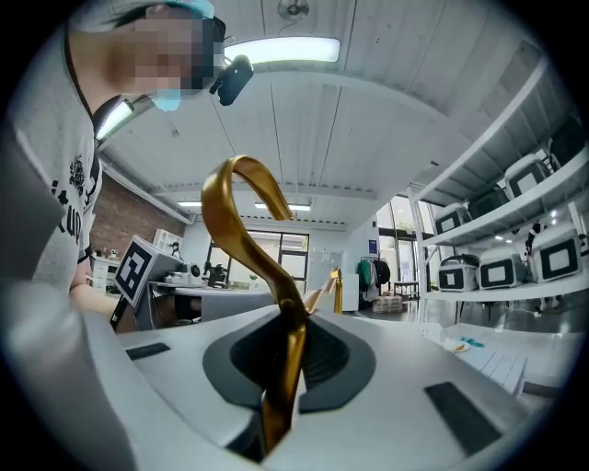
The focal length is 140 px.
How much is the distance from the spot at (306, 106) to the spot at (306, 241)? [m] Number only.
3.527

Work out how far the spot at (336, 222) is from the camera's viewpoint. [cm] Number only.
413.8

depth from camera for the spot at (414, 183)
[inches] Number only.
161.5

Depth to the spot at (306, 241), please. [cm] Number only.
431.7

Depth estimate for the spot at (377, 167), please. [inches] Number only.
76.3

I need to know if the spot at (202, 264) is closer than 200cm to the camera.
no

